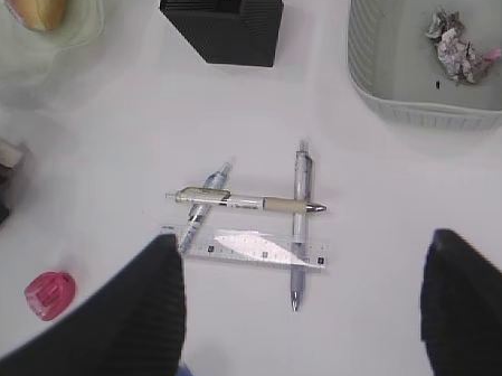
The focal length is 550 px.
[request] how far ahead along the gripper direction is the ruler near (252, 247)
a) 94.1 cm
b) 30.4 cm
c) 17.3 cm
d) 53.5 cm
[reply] b
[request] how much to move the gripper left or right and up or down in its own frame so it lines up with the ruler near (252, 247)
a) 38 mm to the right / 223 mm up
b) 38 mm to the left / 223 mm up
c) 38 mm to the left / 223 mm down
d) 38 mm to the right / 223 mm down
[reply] c
